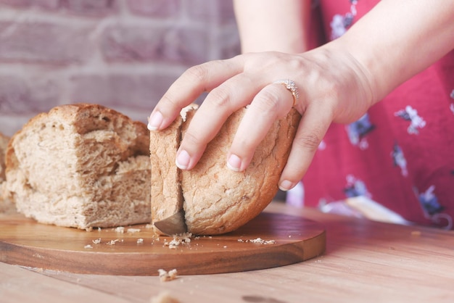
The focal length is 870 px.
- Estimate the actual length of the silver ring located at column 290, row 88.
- about 2.0 cm
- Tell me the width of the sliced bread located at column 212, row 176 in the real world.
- about 10.4 cm
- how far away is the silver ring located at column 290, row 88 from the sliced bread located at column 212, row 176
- about 8.4 cm
